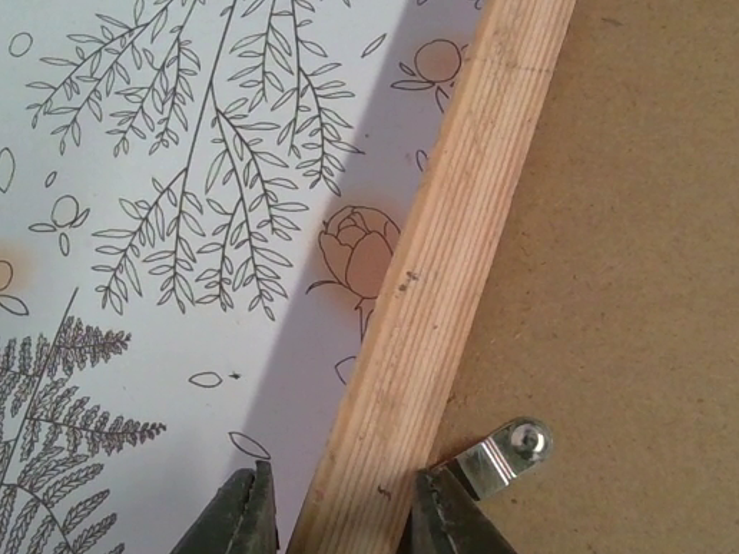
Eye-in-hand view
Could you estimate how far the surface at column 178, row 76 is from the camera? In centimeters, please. 13.5cm.
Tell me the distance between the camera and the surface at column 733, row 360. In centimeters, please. 10.5cm.
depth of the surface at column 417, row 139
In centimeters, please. 12.7cm.
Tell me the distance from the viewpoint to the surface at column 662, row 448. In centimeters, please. 10.4cm.
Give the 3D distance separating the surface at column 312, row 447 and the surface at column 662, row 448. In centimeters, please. 5.9cm.
